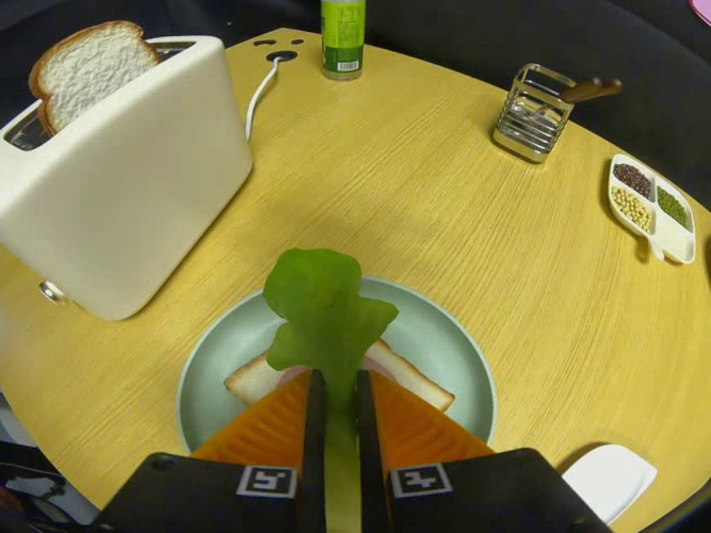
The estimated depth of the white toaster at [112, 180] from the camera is 170 mm.
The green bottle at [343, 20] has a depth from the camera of 348 mm.
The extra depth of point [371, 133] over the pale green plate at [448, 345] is 160 mm.
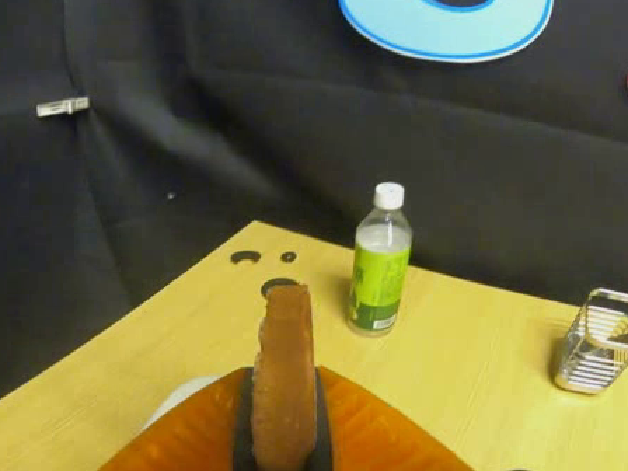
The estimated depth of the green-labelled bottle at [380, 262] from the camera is 506 mm.
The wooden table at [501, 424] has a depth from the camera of 430 mm.
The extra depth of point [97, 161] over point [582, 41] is 381 mm.
